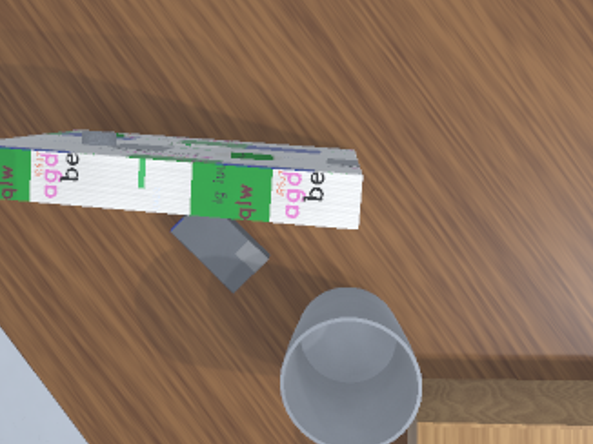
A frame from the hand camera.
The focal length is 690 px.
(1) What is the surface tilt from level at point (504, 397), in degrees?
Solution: 90
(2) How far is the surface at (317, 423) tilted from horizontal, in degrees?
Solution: 87
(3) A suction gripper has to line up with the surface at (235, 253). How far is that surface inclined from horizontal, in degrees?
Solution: 0
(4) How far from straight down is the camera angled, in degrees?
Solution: 11
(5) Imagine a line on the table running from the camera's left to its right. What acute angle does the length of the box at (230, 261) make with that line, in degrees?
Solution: 44
